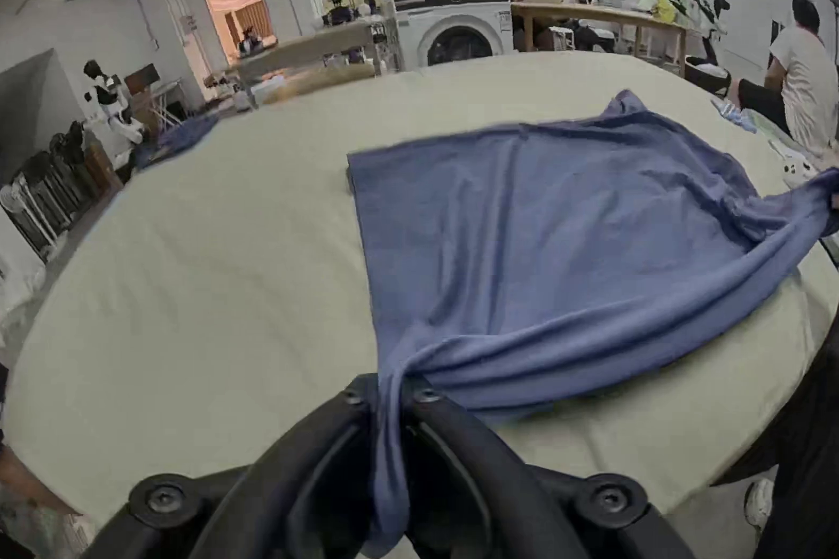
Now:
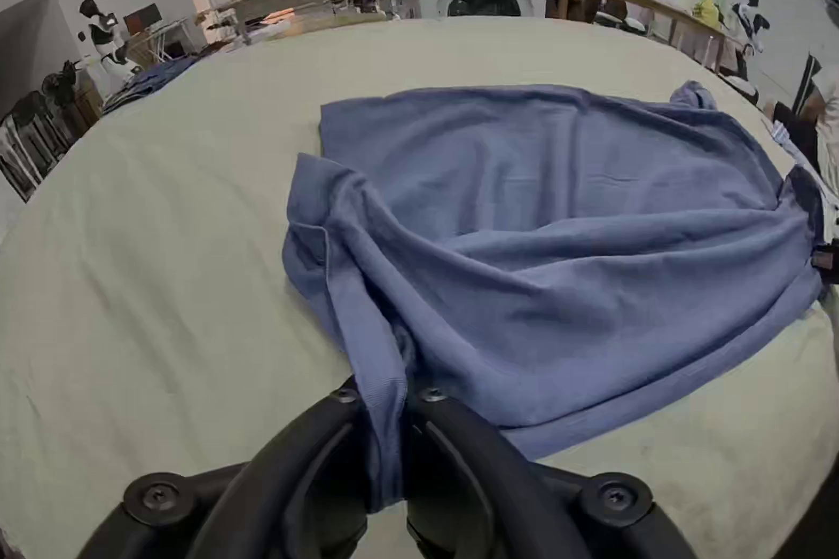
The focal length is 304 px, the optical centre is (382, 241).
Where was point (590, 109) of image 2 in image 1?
[529, 134]
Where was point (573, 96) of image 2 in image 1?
[515, 128]
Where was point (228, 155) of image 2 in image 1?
[285, 198]
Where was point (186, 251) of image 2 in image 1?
[273, 257]
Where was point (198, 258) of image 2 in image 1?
[285, 259]
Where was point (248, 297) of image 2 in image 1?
[325, 273]
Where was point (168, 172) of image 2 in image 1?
[237, 212]
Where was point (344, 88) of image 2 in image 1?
[356, 145]
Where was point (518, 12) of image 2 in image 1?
[489, 49]
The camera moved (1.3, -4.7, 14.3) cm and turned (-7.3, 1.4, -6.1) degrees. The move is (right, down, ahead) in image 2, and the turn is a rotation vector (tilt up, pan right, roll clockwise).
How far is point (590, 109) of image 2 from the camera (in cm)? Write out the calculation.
Match in image 1: (529, 134)
Lens distortion: too large to triangulate
Depth: about 23.8 cm
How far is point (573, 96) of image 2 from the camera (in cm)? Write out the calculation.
Match in image 1: (515, 128)
Lens distortion: too large to triangulate
Depth: about 24.7 cm
